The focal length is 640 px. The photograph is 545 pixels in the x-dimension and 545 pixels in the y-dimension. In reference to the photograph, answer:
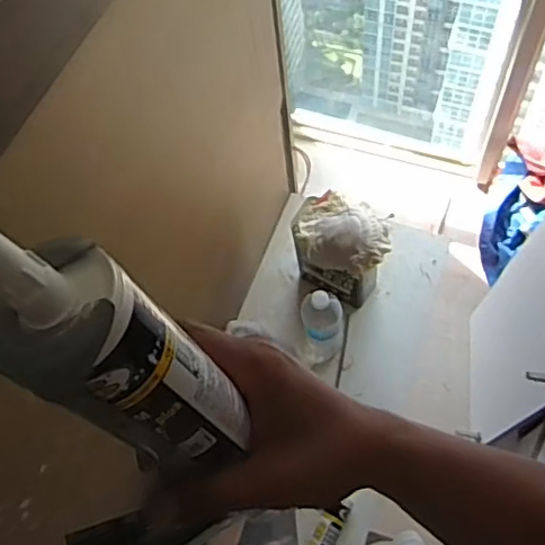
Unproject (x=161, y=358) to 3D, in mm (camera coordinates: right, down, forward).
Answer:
(-41, 32, 248)

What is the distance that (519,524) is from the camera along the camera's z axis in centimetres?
37.8

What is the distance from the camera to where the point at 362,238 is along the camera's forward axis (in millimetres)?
1171

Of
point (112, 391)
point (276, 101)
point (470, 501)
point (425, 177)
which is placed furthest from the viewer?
point (425, 177)

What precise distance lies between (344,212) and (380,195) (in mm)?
1308

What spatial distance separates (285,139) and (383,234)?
1.062ft

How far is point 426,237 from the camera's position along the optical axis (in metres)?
1.405

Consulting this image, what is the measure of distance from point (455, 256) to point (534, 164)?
0.396m

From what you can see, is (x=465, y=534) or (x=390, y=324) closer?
(x=465, y=534)

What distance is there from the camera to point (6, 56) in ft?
1.346

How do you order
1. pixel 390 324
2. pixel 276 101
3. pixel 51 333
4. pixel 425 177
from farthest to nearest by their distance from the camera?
pixel 425 177
pixel 390 324
pixel 276 101
pixel 51 333

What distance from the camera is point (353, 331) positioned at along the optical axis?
1368mm

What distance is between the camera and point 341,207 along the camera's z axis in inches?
47.72

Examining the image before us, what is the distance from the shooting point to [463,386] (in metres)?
2.004

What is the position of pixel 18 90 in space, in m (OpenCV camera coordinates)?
(-0.169, -0.122, 0.430)

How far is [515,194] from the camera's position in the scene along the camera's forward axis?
1.921 metres

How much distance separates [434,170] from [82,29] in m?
2.031

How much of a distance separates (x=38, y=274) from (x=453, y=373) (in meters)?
1.945

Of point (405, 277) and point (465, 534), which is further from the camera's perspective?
point (405, 277)

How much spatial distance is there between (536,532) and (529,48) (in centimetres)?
169.3

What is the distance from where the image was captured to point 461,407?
1.997 m

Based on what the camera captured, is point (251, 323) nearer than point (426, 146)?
Yes

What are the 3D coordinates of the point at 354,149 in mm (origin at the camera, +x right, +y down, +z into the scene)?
(315, -475, 2421)
